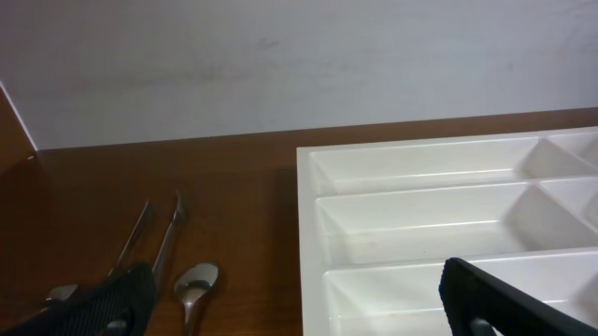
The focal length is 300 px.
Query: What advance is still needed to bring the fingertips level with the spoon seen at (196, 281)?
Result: About 15.3 cm.
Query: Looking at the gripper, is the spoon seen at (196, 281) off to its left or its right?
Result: Left.
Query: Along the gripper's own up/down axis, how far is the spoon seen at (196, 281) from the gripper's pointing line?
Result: 16.4 cm down.
